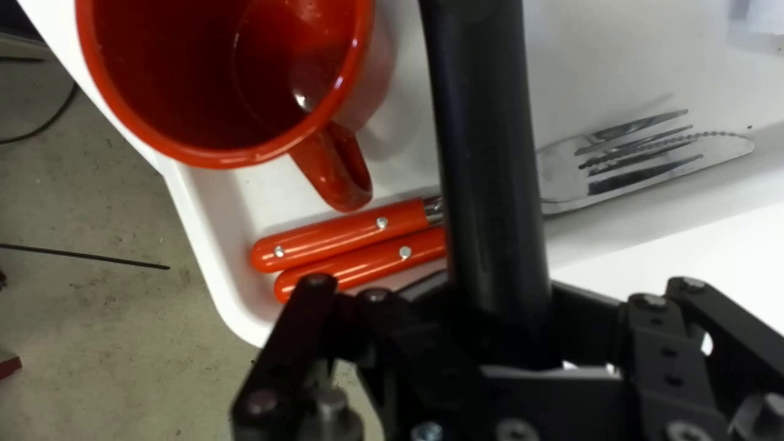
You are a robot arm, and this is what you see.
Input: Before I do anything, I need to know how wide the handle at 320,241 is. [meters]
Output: ~0.016m
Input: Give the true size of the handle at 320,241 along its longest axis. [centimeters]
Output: ~8.6cm
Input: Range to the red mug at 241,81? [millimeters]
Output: ~212mm
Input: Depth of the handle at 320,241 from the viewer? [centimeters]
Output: ~20.9cm
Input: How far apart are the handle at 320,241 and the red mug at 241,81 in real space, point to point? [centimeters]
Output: ~8.4cm
